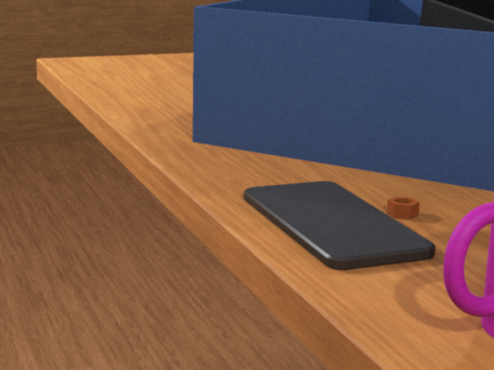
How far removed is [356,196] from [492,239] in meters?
0.210

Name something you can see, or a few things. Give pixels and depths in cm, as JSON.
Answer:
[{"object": "phone", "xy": [338, 225], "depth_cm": 63.3}]

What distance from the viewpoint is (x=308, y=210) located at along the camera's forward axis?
66.3cm

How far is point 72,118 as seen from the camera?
3.987 metres

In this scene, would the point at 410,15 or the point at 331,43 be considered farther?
the point at 410,15

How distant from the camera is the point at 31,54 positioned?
3832 mm

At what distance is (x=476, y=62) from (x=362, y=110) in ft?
0.332

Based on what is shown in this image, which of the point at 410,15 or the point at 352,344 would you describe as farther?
the point at 410,15

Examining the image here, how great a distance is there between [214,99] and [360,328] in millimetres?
389

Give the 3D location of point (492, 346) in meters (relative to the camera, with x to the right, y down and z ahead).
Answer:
(0.122, 0.081, 0.485)

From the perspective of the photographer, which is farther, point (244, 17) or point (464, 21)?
point (464, 21)

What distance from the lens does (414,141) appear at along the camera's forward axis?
76.7 centimetres

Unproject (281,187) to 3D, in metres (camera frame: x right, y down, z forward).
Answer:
(0.025, 0.002, 0.712)

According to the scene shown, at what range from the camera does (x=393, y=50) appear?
2.487ft

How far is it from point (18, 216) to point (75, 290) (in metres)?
0.654

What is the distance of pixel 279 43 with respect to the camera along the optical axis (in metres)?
0.806

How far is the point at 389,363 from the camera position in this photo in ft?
1.523

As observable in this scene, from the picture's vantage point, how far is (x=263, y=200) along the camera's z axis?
0.682 meters
